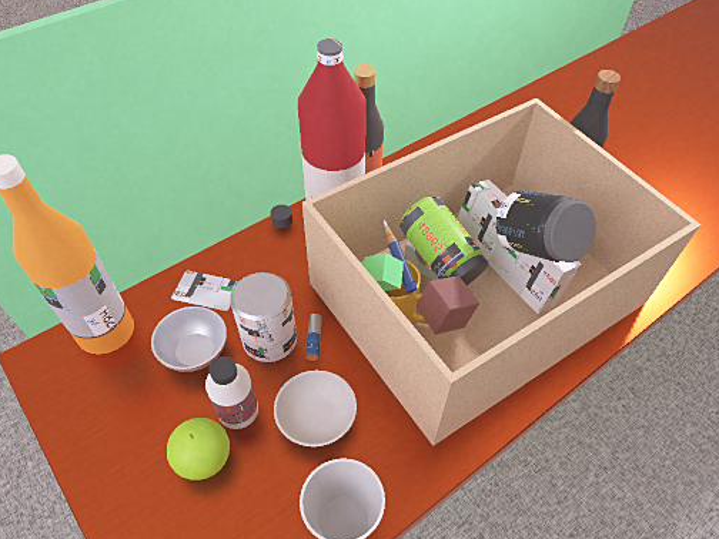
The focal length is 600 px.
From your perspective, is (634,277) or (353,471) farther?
(634,277)

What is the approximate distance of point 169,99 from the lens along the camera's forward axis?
44.54 inches

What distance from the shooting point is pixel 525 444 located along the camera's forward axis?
5.424ft

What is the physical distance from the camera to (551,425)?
1688 millimetres

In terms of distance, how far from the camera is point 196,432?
0.674 meters

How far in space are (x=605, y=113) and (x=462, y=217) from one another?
250mm

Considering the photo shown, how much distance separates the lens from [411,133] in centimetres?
166.7

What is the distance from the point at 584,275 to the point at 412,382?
364mm

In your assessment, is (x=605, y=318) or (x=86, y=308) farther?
(x=605, y=318)

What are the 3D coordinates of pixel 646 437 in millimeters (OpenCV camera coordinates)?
(826, 481, 1667)

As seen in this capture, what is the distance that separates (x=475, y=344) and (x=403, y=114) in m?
0.928

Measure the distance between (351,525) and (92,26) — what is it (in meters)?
0.841

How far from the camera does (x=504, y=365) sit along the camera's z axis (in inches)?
26.16

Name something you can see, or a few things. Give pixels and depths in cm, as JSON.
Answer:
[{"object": "jar", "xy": [442, 241], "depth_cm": 77.7}, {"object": "bottle", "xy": [62, 263], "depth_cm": 66.7}, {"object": "block", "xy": [447, 304], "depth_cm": 70.6}, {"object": "card", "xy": [204, 290], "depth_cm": 87.4}]

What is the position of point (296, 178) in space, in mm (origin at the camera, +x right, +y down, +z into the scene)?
(-156, -224, 1493)

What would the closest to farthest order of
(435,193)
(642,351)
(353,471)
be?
(353,471), (435,193), (642,351)

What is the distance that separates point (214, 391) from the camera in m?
0.680

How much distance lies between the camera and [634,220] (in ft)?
2.666
